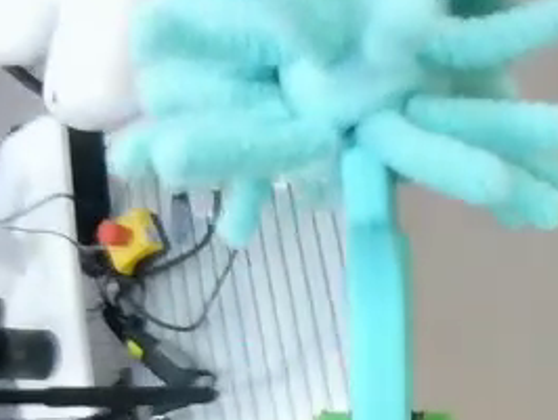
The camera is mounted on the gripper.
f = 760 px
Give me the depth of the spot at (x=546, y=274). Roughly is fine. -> about 73 cm
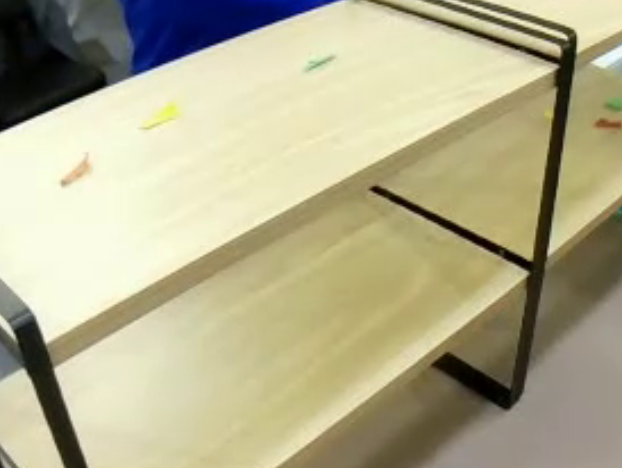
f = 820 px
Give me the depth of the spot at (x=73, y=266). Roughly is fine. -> about 37 cm
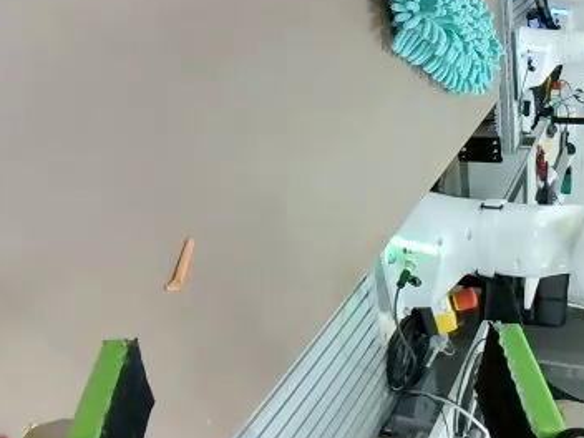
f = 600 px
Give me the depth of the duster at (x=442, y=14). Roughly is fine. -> about 55 cm
